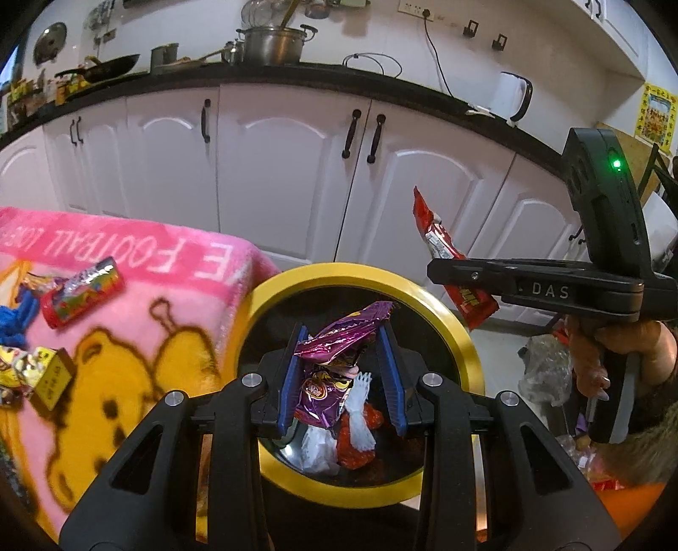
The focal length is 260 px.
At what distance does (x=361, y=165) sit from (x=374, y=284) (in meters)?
0.398

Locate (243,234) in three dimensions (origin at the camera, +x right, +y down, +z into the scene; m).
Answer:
(-0.307, -0.112, 0.799)

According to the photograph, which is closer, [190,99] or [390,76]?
[190,99]

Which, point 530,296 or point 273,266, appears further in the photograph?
point 273,266

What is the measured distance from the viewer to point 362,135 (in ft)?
1.846

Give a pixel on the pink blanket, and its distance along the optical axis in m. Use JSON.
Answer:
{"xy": [140, 318], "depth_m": 0.161}

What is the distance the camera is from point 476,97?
832 millimetres

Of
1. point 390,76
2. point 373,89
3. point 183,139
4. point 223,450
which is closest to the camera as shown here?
point 223,450

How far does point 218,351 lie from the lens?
174mm

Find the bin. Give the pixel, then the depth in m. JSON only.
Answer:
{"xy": [462, 335], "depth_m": 0.273}

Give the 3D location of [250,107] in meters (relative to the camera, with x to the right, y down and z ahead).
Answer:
(-0.221, -0.405, 0.535)

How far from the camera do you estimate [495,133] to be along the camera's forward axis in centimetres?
48.0

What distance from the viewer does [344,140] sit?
1.885 feet

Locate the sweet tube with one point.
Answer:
[82, 292]

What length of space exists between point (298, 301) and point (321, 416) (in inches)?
8.44

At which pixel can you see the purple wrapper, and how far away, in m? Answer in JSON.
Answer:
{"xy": [339, 339], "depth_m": 0.104}

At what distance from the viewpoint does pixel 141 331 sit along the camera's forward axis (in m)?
0.153

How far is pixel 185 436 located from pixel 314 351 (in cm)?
5.7

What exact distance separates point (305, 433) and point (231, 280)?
287 millimetres

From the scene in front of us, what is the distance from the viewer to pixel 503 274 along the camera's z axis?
0.392 feet

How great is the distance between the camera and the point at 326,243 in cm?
78.4
